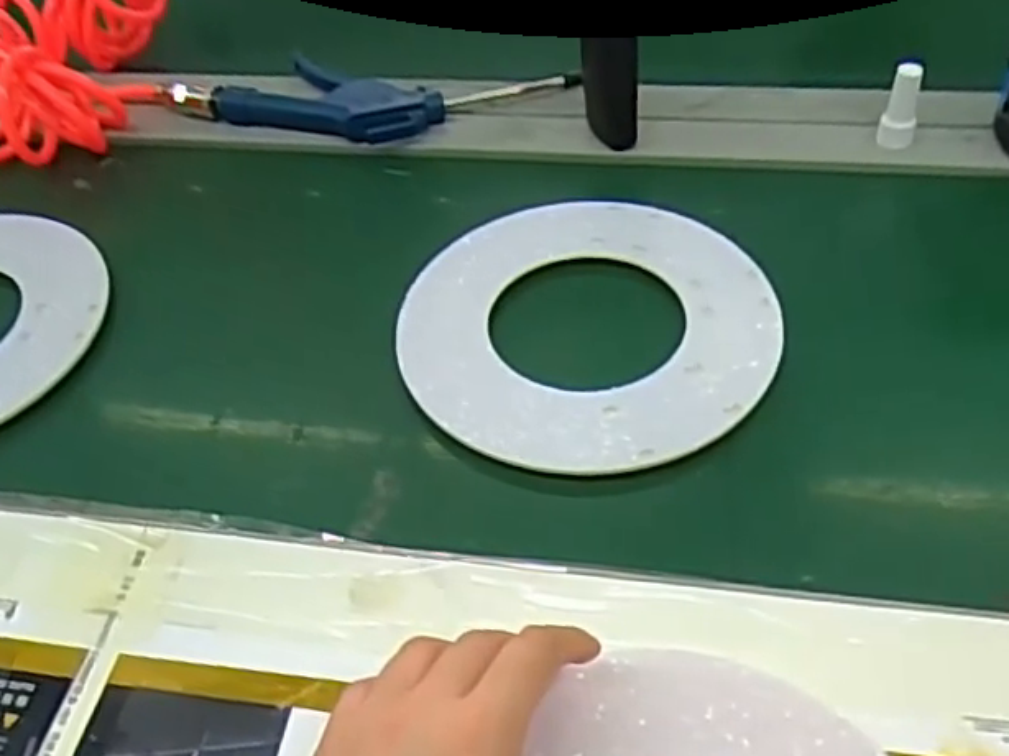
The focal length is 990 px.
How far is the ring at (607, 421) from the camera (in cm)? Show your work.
Opposite edges: (396, 337), (784, 337)
Actual size ≈ 20.1 cm
Apparent size = 784 − 396 = 388 px
Distance from the camera = focal length × actual size ÷ apparent size = 990 × 20.1 ÷ 388 = 51.3 cm
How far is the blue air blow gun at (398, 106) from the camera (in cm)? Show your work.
Opposite edges: (165, 93), (579, 75)
Actual size ≈ 27.7 cm
Apparent size = √((579 − 165)² + (93 − 75)²) = 414 px
Distance from the camera = focal length × actual size ÷ apparent size = 990 × 27.7 ÷ 414 = 66.2 cm
